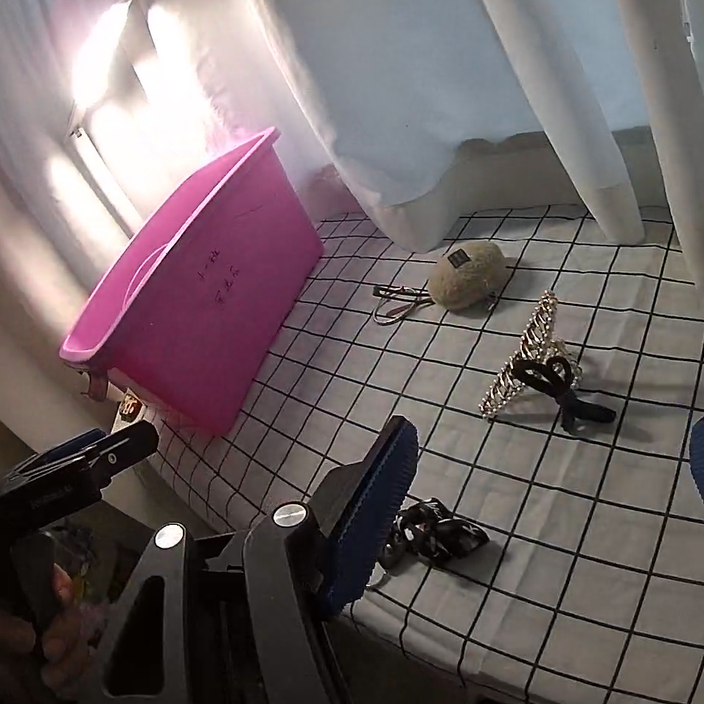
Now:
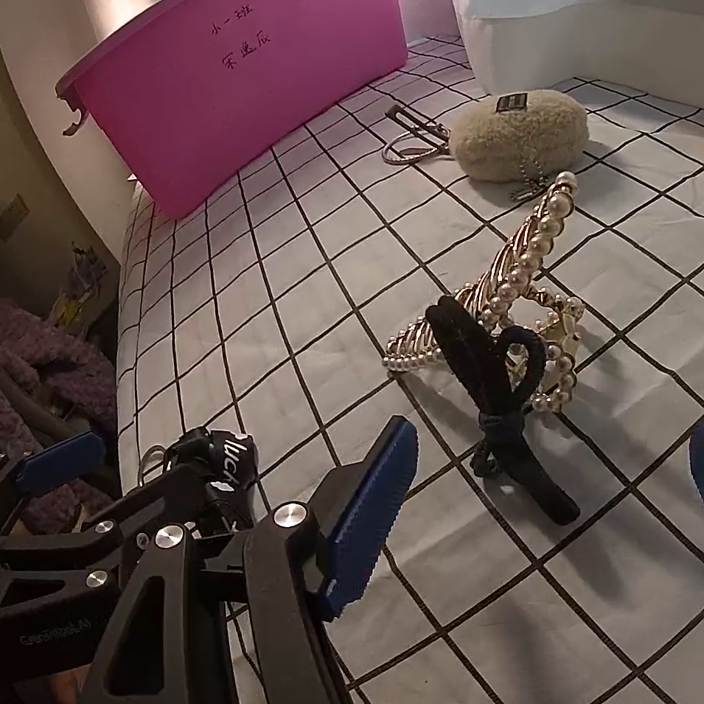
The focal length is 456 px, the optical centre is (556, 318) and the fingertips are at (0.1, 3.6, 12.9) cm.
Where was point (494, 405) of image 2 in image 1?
[558, 391]
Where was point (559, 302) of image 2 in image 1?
[554, 344]
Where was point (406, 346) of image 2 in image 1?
[492, 403]
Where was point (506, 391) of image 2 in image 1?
[562, 383]
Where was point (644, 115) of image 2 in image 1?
[520, 226]
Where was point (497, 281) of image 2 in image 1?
[537, 342]
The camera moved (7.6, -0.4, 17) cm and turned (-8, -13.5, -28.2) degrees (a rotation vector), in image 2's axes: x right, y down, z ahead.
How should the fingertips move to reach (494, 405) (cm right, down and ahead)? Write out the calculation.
Same point in image 1: (558, 391)
Lens distortion: small
With the camera's turn undone = (558, 391) rotated by (8, 13.5, 28.2) degrees = (643, 348)
Disparity in x = 643 - 494 = 149 px
Pixels from centre = 643 - 556 = 87 px
Depth = (focal length × move right - pixels from centre × move ahead) / disparity = (456 × 7.6 - 87 × 17) / 149 = (3465.6 - 1479) / 149 = 1986.6 / 149 = 13.3 cm
Right of the camera = (x - centre x) × depth / focal length = (494 - 556) × 13.3 / 456 = -1.8 cm
Down from the camera = (y - centre y) × depth / focal length = (405 - 318) × 13.3 / 456 = 2.5 cm
Offset = (right, down, depth) - fingertips = (-1.8, 2.5, 13.3) - (0.1, 3.6, 12.9) = (-1.9, -1.1, 0.4) cm
If I closed now, would that point be between the fingertips? maybe
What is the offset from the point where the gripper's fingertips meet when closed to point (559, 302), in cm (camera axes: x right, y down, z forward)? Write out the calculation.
Same point in image 1: (554, 344)
Lens distortion: small
With the camera's turn undone = (554, 344) rotated by (8, 13.5, 28.2) degrees = (662, 305)
Disparity in x = 662 - 559 = 103 px
Pixels from centre = 662 - 556 = 106 px
Depth = (focal length × move right - pixels from centre × move ahead) / disparity = (456 × 7.6 - 106 × 17) / 103 = (3465.6 - 1802) / 103 = 1663.6 / 103 = 16.2 cm
Right of the camera = (x - centre x) × depth / focal length = (559 - 556) × 16.2 / 456 = 0.1 cm
Down from the camera = (y - centre y) × depth / focal length = (302 - 318) × 16.2 / 456 = -0.6 cm
Offset = (right, down, depth) - fingertips = (0.1, -0.6, 16.2) - (0.1, 3.6, 12.9) = (0.0, -4.2, 3.3) cm
If I closed now, would that point be between the fingertips? no
